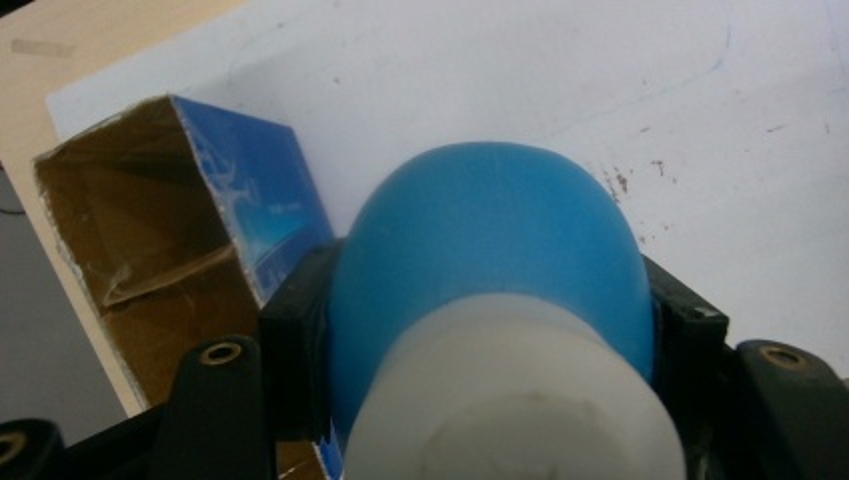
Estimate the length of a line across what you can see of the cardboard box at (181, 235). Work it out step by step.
True span ≈ 18.0 cm
Endpoints: (83, 287), (306, 169)
Span in pixels = sqrt((306 - 83)^2 + (287 - 169)^2) = 252 px
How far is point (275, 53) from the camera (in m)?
0.387
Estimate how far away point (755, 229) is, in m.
0.377
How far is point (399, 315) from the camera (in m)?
0.073
